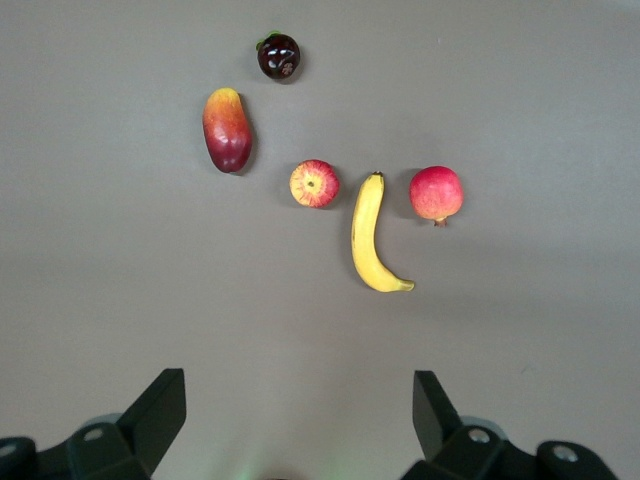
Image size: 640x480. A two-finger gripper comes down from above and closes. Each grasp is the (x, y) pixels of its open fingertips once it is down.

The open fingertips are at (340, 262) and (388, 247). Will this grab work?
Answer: Yes

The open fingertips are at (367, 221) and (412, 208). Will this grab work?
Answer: No

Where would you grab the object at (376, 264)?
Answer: [[344, 246], [380, 235]]

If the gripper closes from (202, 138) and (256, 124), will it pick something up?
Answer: Yes

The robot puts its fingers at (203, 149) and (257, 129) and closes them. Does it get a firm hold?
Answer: Yes

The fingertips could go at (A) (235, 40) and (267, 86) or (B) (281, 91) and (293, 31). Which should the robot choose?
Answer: B

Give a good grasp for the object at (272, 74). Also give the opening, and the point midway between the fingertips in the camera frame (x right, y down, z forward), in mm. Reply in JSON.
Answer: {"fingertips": [[256, 73], [304, 45]], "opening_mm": 81, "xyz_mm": [-63, -272, 568]}

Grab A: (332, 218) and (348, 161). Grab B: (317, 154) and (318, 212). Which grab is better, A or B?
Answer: B

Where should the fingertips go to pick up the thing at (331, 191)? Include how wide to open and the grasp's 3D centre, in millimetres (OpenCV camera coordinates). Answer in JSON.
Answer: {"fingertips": [[313, 152], [318, 213]], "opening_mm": 88, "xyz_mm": [-11, -90, 572]}

